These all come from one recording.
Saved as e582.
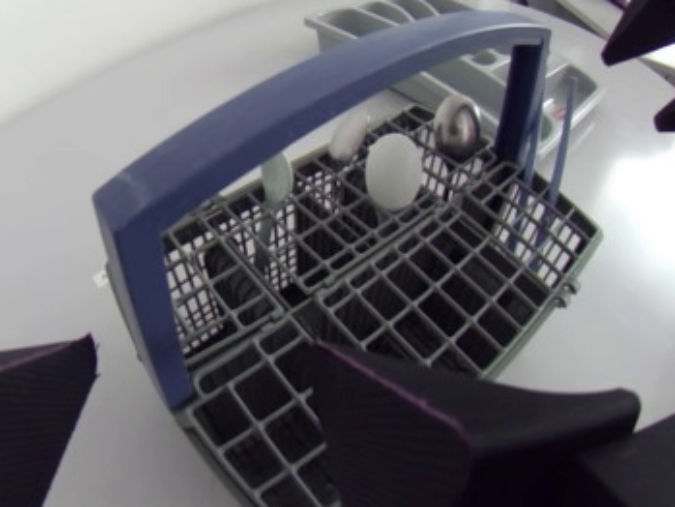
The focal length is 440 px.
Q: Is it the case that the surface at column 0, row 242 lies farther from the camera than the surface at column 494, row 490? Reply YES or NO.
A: YES
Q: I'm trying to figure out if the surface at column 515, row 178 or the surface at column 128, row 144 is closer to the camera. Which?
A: the surface at column 515, row 178
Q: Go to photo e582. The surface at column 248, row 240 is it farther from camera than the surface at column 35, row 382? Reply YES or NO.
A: YES
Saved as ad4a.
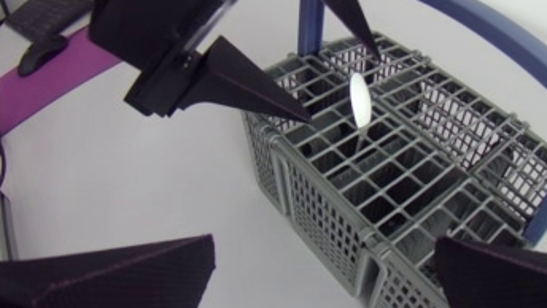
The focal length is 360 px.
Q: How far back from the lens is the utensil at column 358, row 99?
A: 21.6 cm
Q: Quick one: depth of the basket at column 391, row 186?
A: 19.6 cm
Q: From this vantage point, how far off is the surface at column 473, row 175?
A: 19.1 cm
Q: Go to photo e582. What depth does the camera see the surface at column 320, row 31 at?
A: 53.5 cm
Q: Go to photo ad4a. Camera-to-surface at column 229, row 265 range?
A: 30.3 cm
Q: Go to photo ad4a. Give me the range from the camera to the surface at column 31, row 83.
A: 56.5 cm
